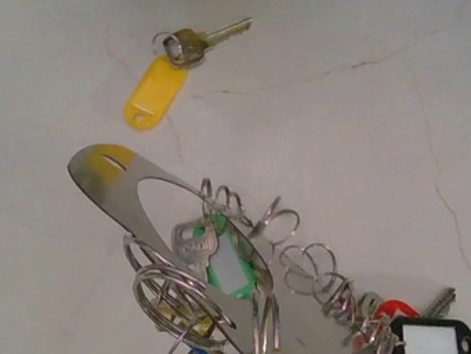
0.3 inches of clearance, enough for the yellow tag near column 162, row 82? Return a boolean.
false
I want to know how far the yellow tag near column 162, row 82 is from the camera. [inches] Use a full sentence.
The estimated depth of the yellow tag near column 162, row 82 from the camera is 12.1 inches.
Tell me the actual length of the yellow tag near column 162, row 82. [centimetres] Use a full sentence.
The overall length of the yellow tag near column 162, row 82 works out to 4.0 centimetres.
